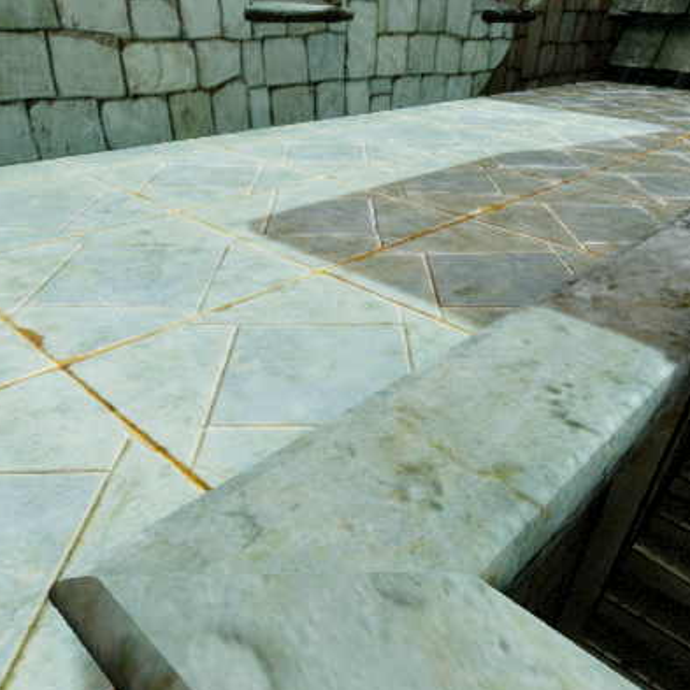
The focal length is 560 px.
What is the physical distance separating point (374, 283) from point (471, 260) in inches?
20.0

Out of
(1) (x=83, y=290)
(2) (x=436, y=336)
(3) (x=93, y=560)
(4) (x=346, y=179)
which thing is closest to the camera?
(3) (x=93, y=560)

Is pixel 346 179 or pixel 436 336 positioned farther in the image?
pixel 346 179

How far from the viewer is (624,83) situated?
8810 mm

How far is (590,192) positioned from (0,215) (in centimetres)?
325

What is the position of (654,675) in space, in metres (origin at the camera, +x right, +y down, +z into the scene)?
(2.31, 2.47, 3.82)

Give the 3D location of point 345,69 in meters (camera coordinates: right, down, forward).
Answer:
(0.02, -2.44, 5.47)

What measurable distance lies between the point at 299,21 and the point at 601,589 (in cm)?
520

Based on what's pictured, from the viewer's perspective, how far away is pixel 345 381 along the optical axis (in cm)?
166

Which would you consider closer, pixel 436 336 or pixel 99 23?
pixel 436 336

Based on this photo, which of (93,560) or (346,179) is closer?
(93,560)

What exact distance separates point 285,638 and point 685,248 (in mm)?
2397

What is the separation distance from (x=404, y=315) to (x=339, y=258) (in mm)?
579

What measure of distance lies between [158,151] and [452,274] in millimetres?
2722

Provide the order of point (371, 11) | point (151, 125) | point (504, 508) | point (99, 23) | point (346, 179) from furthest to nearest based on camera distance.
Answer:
1. point (371, 11)
2. point (151, 125)
3. point (99, 23)
4. point (346, 179)
5. point (504, 508)

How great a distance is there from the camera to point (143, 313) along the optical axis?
2025 millimetres

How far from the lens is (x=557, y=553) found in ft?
11.1

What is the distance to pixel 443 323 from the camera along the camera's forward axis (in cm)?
199

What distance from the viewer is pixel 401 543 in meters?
1.01

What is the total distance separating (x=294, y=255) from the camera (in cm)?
253

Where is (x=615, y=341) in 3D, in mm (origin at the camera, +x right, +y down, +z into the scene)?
(833, -2, 1711)

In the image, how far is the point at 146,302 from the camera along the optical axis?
2098 mm

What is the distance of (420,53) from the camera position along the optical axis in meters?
6.09
